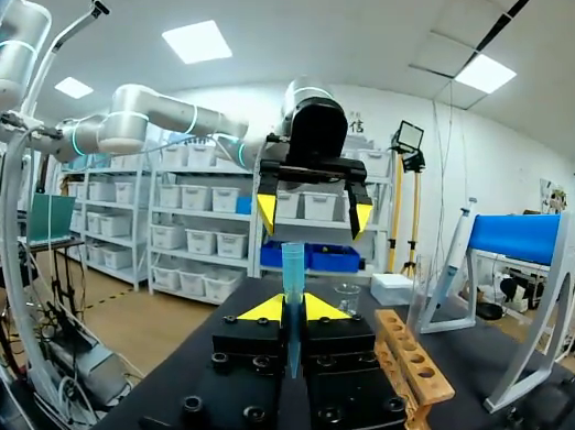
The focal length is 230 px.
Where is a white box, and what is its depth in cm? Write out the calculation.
Location: (318, 202)
Edges: (305, 205), (334, 207)
Span in the image = √((334 - 305)² + (207 - 205)²) = 29 px
True span ≈ 24.6 cm
Distance = focal length × true span / span in the image = 230 × 24.6 / 29 = 195.1 cm
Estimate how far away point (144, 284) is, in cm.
230.7
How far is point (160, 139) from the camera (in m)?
2.110
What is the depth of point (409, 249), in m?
2.389
